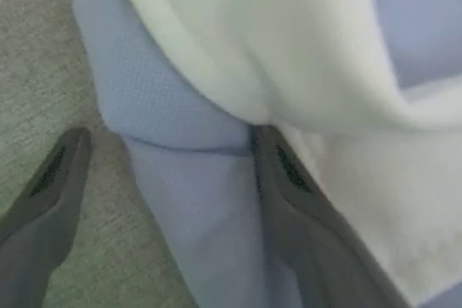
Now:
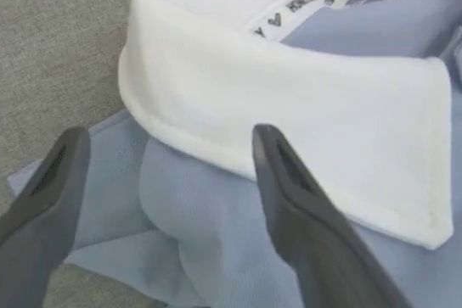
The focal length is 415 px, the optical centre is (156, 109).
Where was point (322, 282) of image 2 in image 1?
on the gripper
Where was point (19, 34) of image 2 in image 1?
out of view
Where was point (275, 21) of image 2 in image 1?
moved
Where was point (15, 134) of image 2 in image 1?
out of view
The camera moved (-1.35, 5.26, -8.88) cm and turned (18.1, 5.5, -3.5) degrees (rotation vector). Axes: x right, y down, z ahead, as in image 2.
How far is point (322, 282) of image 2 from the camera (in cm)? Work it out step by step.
Same point in image 1: it moves with the camera, so can't triangulate
Estimated depth: about 6.8 cm
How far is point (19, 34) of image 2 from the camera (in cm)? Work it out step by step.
Same point in image 1: out of view, so can't triangulate
Estimated depth: about 17.4 cm
